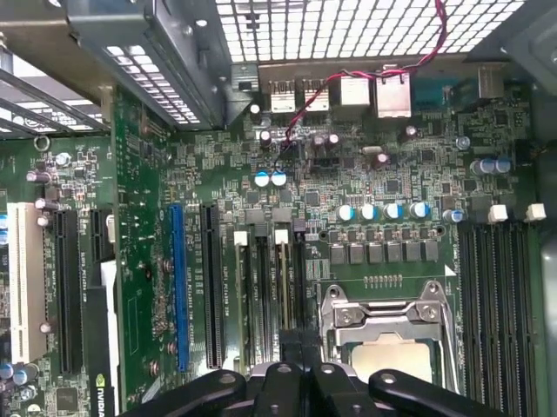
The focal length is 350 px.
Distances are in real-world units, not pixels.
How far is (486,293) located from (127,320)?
18.4 centimetres

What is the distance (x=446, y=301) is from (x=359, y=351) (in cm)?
5.7

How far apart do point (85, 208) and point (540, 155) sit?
0.26 m

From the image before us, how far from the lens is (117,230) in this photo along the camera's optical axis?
0.12 meters

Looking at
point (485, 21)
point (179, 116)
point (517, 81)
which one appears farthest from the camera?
point (517, 81)

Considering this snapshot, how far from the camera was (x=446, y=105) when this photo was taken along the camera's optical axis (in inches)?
7.74

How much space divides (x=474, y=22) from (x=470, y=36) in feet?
0.04

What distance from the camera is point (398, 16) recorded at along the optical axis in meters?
0.13

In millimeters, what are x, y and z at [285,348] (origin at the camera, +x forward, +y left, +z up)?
(142, -4, -56)

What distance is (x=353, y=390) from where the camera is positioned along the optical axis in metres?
0.10

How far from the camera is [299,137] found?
0.20 meters

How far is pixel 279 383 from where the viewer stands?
0.10m

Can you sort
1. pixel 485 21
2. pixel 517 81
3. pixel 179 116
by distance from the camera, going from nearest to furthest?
pixel 485 21
pixel 179 116
pixel 517 81

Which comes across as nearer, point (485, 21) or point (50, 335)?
point (485, 21)

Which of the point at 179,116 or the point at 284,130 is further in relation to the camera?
the point at 284,130

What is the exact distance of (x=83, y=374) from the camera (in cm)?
19.4

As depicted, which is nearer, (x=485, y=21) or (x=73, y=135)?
(x=485, y=21)

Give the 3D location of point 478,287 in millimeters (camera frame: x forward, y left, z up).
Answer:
(194, -114, -42)

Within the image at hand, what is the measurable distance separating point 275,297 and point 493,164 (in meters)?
0.14

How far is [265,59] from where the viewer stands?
0.16 metres

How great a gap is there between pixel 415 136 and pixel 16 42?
0.599ft

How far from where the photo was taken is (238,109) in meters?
0.19

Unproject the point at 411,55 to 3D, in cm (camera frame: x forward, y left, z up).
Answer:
(16.0, -6.3, 7.4)
